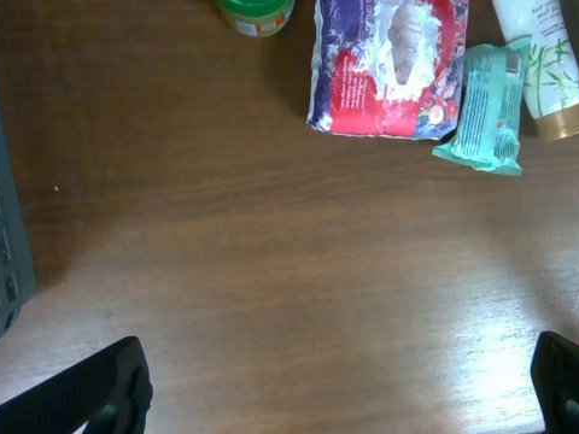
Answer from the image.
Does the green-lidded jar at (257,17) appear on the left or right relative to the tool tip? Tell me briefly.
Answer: Left.
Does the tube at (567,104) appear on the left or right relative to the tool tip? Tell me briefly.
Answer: Right.
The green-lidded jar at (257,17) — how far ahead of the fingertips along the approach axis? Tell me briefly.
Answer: Looks like 10.1 inches.
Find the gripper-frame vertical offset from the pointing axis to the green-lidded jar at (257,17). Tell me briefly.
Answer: The gripper should go 3.1 inches up.
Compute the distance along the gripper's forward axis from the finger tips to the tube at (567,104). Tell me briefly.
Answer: About 11.5 inches.
